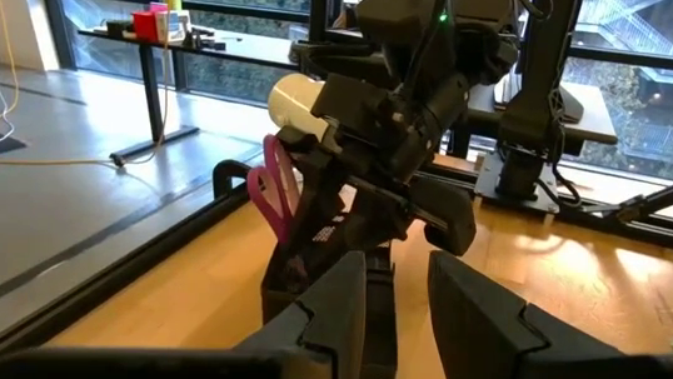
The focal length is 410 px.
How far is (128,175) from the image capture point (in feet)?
8.27

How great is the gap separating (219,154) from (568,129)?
247.2 centimetres

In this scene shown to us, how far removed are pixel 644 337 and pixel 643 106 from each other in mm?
2914

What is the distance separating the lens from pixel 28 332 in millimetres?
330

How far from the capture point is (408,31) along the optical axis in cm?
28.4

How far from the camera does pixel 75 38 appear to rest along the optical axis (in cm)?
417.3

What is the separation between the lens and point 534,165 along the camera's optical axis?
0.60 meters

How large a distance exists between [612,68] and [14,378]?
3277 millimetres

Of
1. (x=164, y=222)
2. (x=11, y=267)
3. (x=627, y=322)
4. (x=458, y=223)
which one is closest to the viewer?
(x=458, y=223)

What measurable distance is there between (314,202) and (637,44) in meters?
3.05

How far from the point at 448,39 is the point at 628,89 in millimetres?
3028

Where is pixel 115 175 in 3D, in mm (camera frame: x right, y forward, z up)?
(-1343, 2507, 82)

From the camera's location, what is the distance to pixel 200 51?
2.10 metres

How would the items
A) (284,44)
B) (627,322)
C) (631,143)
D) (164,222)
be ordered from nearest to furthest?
(627,322)
(164,222)
(284,44)
(631,143)

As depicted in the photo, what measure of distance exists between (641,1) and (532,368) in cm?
321.3

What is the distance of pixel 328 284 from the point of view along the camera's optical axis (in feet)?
0.27

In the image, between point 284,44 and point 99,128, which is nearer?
point 284,44

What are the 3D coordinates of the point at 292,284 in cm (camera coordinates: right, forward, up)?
(-3.3, 29.8, -7.0)

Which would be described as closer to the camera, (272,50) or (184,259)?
(184,259)

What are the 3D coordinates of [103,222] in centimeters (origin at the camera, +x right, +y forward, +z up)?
(-116.7, 205.4, -16.4)

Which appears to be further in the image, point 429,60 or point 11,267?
point 11,267

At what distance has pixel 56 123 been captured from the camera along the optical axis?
3186 mm

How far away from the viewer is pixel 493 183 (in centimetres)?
65.7
